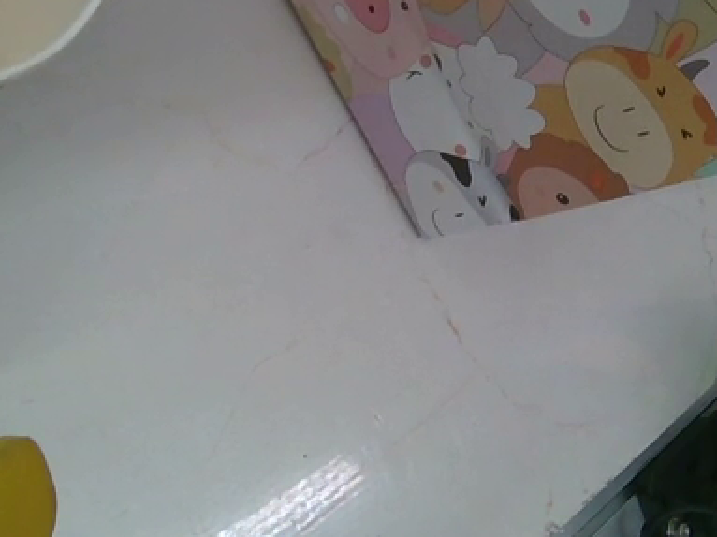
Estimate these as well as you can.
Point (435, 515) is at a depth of 34.0 cm.
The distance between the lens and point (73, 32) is 16.0 cm.
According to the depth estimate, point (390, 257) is 34.0 cm from the camera.
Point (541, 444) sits 38.3 cm from the camera.
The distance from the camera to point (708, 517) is 43.8 cm.
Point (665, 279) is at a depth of 46.0 cm.
